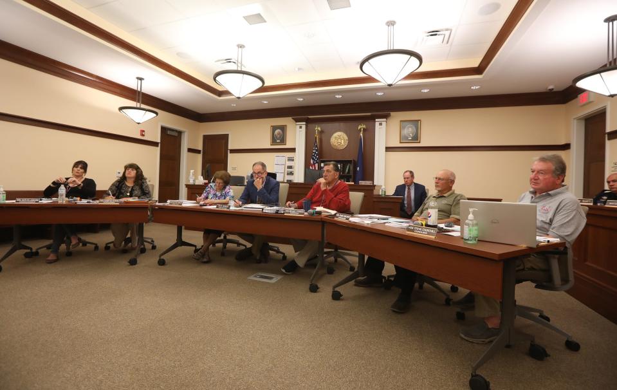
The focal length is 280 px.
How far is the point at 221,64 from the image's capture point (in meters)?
5.57

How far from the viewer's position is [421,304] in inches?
97.0

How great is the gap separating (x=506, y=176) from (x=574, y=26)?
3.28 metres

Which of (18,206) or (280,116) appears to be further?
(280,116)

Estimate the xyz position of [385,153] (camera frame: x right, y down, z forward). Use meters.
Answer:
(1.87, -1.01, 6.73)

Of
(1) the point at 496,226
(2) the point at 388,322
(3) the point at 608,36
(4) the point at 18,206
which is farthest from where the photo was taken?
(3) the point at 608,36

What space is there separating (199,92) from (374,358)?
6.37m

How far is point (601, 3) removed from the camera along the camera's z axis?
9.78 feet

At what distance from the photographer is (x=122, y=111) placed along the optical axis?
18.1 ft

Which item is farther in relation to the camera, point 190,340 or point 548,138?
point 548,138

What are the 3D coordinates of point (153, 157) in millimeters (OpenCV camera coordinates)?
(-3888, -944, 6961)

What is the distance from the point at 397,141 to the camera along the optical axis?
6656mm

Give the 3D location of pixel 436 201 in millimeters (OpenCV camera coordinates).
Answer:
(1279, 61, 2773)

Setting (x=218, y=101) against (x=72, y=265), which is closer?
(x=72, y=265)

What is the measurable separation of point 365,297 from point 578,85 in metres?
4.11

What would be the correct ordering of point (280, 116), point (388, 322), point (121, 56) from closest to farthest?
point (388, 322), point (121, 56), point (280, 116)

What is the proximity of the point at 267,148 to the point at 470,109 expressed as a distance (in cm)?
499

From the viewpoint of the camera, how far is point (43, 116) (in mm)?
4852

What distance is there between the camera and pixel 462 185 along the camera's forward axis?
627 centimetres

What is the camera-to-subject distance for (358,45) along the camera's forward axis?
466 centimetres

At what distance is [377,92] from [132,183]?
4943 millimetres

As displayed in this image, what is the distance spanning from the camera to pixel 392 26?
4.05 m

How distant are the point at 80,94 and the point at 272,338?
6167 millimetres
